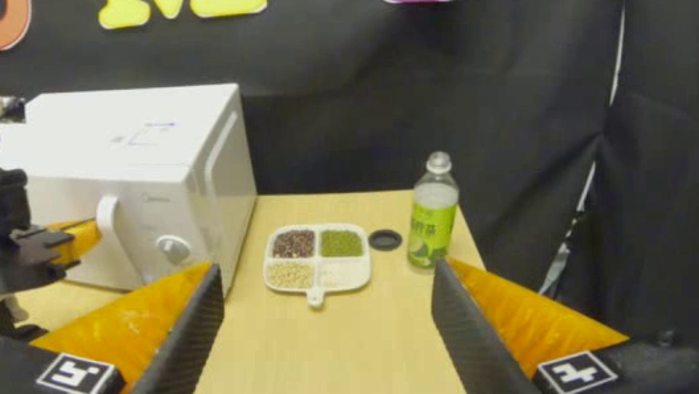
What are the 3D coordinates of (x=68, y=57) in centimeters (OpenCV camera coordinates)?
(-60.6, -30.8, 71.1)

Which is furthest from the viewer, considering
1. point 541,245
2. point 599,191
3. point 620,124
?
point 541,245

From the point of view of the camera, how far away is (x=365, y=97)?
2.622 feet

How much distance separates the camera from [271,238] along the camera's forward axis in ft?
2.31

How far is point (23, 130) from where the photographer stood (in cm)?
53.1

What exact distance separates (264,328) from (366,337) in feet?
0.45

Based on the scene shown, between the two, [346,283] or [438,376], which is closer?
[438,376]

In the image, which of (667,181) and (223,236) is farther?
(667,181)

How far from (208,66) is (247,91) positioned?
0.10 meters

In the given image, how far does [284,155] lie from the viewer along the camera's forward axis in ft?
2.88

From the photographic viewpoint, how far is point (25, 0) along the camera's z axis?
0.60 m

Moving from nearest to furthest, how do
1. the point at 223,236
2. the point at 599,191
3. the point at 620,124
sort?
the point at 223,236 < the point at 620,124 < the point at 599,191

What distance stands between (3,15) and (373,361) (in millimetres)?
1024

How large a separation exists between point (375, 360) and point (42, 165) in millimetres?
508

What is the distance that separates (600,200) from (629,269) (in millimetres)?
214

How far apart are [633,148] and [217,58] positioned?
903 mm

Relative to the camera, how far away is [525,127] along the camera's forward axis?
848 millimetres

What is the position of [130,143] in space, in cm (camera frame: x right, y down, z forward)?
(-28.5, -6.8, 49.3)

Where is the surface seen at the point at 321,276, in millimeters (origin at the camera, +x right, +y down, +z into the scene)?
(-39, 138, 624)

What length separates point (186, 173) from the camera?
0.44 m

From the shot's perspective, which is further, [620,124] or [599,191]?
[599,191]

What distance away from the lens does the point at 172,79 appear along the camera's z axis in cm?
77.8

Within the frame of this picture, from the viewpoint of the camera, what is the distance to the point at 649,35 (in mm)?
614
